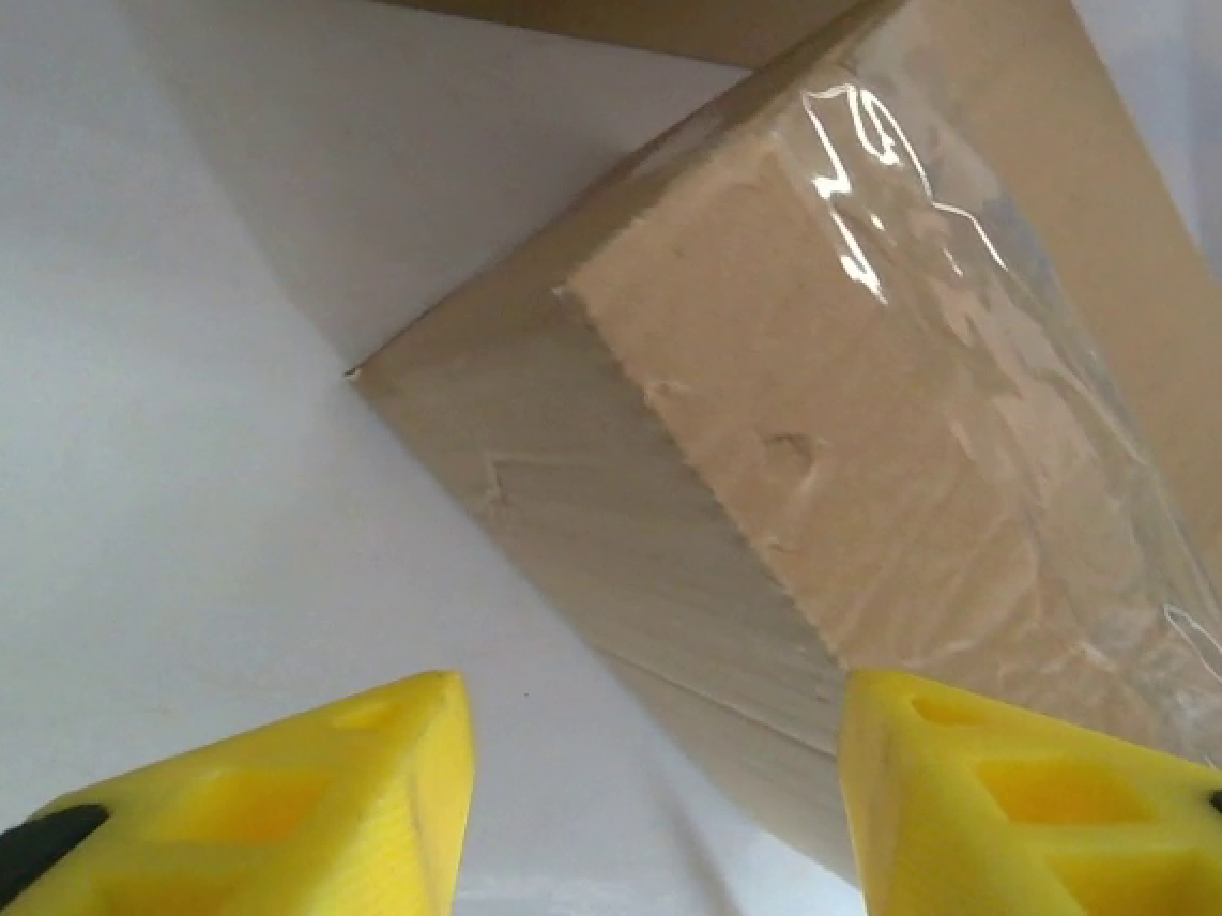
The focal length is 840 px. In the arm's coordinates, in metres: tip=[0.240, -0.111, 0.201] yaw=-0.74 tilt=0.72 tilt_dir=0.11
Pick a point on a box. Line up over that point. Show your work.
Box: pixel (842, 390)
Spot straight below the gripper: (350, 560)
Error right in the image ≈ 0.047 m
Error up in the image ≈ 0.039 m
Image right, in the arm's axes = (cos(yaw), sin(yaw)) = (cos(-0.74), sin(-0.74)) = (0.738, -0.674)
Image up, in the arm's axes = (-sin(yaw), cos(yaw)) = (0.674, 0.738)
Move = error right · image right + error up · image up = 0.047 · (0.738, -0.674) + 0.039 · (0.674, 0.738) = (0.061, -0.003) m
Target = tip + move = (0.240, -0.111) + (0.061, -0.003) = (0.301, -0.114) m
Distance to move = √(0.061² + (-0.003)²) = 0.061 m
Lined up before moving (within 0.02 m)? 0.061 ≥ 0.02, so no
